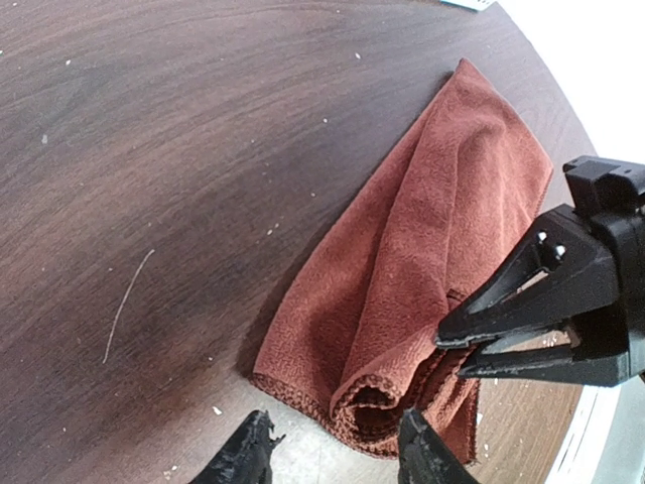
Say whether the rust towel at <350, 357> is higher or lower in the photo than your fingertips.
higher
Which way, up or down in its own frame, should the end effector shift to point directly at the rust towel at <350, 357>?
down
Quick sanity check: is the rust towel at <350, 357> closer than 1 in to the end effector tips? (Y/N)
N
